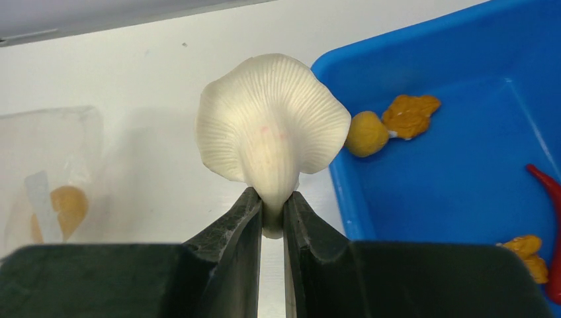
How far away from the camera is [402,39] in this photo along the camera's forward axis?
324 mm

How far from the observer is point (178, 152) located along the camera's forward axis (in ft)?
1.616

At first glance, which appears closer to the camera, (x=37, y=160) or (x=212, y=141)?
(x=212, y=141)

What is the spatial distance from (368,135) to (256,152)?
0.274 meters

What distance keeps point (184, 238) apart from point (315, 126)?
37.7 centimetres

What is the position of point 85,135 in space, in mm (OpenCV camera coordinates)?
(-377, -43, 552)

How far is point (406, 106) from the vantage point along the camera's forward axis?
15.88 inches

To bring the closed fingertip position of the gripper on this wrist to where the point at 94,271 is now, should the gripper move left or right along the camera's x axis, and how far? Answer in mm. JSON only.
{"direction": "left", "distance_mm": 18}

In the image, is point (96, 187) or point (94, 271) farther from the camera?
point (96, 187)

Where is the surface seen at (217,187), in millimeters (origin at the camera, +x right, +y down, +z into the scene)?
(-97, 48, 458)

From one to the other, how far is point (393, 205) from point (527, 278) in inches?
15.12

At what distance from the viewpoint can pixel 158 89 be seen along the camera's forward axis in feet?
1.776

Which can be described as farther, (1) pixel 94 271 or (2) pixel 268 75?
(2) pixel 268 75

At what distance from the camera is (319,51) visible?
0.486 m

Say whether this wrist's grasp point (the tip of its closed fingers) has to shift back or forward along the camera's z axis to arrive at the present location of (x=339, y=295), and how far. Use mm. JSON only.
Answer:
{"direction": "back", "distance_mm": 108}

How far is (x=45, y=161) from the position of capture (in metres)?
0.557

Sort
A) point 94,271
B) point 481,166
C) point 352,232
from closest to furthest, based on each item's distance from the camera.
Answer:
point 94,271 < point 352,232 < point 481,166

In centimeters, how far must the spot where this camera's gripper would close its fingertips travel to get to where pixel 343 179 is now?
15.8

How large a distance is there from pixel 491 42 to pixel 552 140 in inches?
5.71

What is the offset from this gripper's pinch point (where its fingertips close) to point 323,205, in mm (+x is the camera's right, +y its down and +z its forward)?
(69, 50, 265)

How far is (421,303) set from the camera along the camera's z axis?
0.029 metres

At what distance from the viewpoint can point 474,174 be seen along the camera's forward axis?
37.6 centimetres

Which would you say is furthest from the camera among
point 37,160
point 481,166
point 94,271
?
point 37,160

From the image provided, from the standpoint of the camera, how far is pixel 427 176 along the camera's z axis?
1.278ft

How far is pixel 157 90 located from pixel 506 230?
0.591 meters

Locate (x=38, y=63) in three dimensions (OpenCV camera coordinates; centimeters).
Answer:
(-54.6, -21.4, 64.1)

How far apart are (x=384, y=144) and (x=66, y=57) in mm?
688
